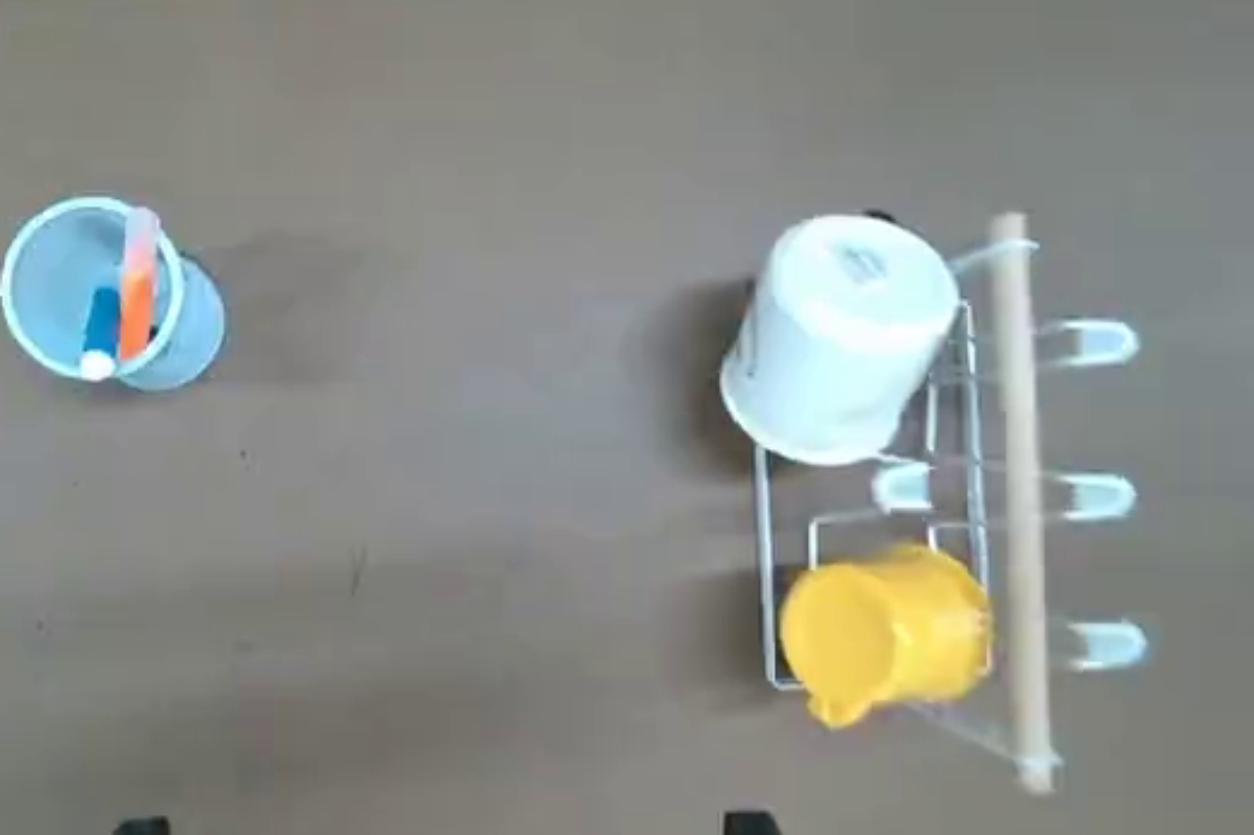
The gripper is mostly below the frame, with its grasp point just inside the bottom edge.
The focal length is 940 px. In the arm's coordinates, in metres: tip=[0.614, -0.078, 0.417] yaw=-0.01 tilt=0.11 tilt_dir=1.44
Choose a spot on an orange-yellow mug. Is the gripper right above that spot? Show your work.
Orange-yellow mug: pixel (886, 626)
Going straight down, the gripper lands at: (488, 580)
Error right in the picture ≈ 0.177 m
Error up in the picture ≈ -0.008 m
Picture right, in the arm's axes = (cos(yaw), sin(yaw)) = (cos(-0.01), sin(-0.01)) = (1.000, -0.010)
Picture up, in the arm's axes = (-sin(yaw), cos(yaw)) = (0.010, 1.000)
Move = error right × picture right + error up × picture up = 0.177 × (1.000, -0.010) + (-0.008) × (0.010, 1.000) = (0.177, -0.010) m
Goal = tip + move = (0.614, -0.078) + (0.177, -0.010) = (0.791, -0.088) m
Length of the move = √(0.177² + (-0.010)²) = 0.177 m
Lined up (within 0.02 m)? 0.177 ≥ 0.02, so no
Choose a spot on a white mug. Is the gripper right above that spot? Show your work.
White mug: pixel (836, 369)
Going straight down, the gripper lands at: (488, 580)
Error right in the picture ≈ 0.159 m
Error up in the picture ≈ 0.108 m
Picture right, in the arm's axes = (cos(yaw), sin(yaw)) = (cos(-0.01), sin(-0.01)) = (1.000, -0.010)
Picture up, in the arm's axes = (-sin(yaw), cos(yaw)) = (0.010, 1.000)
Move = error right × picture right + error up × picture up = 0.159 × (1.000, -0.010) + 0.108 × (0.010, 1.000) = (0.160, 0.106) m
Goal = tip + move = (0.614, -0.078) + (0.160, 0.106) = (0.774, 0.028) m
Length of the move = √(0.160² + 0.106²) = 0.192 m
Lined up (within 0.02 m)? 0.192 ≥ 0.02, so no
